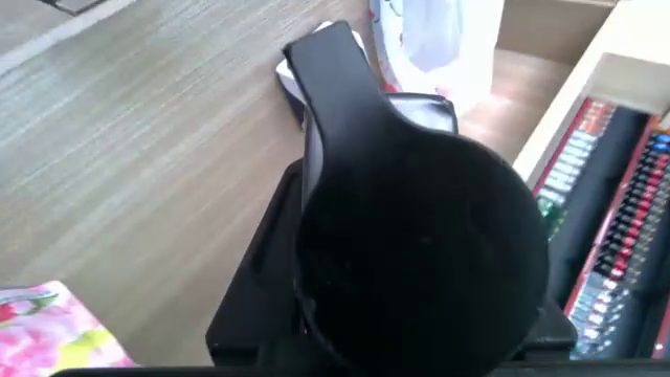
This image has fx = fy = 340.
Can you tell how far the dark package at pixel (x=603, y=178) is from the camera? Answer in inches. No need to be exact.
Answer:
22 in
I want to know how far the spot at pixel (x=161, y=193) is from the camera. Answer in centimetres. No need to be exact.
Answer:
36 cm
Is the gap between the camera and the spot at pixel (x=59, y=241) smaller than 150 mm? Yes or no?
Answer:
no
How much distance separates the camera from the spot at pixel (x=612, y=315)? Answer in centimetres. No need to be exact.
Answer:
45 cm
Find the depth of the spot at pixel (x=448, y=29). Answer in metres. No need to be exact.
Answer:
0.60 m
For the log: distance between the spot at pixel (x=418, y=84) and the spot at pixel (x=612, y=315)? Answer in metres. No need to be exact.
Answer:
0.41 m
